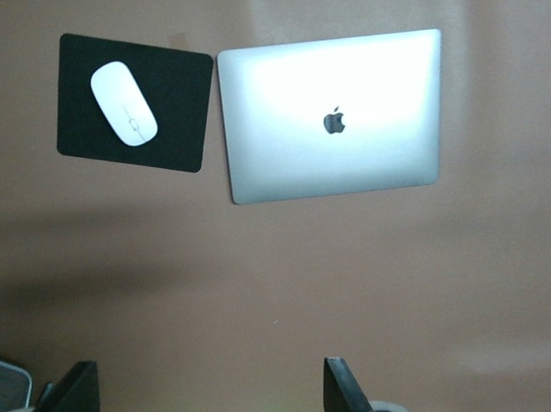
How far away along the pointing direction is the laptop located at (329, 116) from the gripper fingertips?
38.6cm forward.
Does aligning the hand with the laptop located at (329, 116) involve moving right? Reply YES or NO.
YES
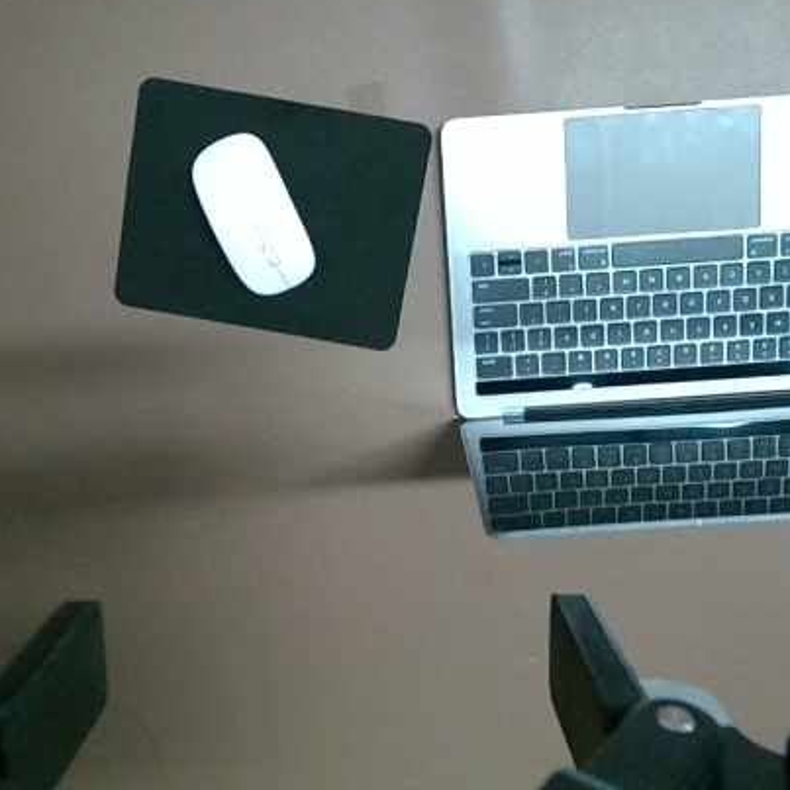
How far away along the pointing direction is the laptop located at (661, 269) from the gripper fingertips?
37.3cm forward.
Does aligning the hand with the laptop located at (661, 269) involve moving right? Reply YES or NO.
YES
